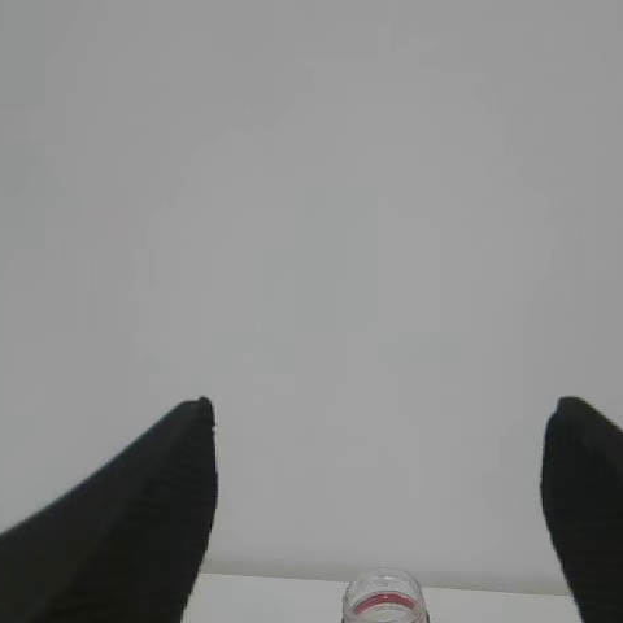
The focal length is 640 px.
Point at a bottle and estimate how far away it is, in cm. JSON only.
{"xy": [384, 596], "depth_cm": 23.6}
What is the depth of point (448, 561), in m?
0.543
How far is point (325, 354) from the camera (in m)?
0.510
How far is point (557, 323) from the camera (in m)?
0.481
